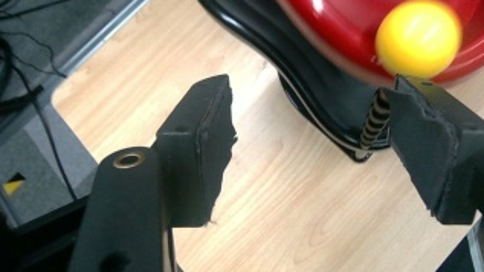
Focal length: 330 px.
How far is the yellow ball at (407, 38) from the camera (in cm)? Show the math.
True span ≈ 3.0 cm
Endpoints: (376, 38), (460, 38)
Span in the image = 460 − 376 = 84 px
Depth = focal length × true span ÷ span in the image = 330 × 3.0 ÷ 84 = 11.8 cm
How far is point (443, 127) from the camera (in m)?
0.078
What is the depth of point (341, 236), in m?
0.433
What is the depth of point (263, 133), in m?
0.484
